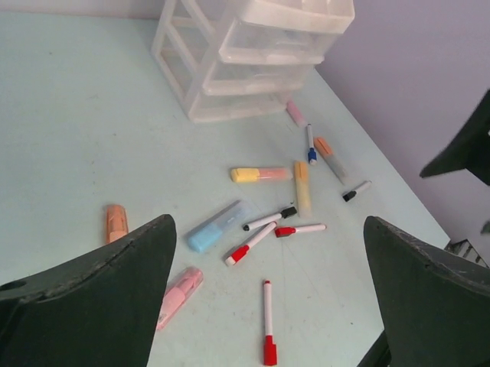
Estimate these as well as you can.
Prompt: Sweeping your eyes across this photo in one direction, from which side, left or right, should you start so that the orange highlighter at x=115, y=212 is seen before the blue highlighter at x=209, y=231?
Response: Left.

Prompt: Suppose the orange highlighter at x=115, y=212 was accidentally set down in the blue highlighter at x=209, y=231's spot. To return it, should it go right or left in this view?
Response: Left.

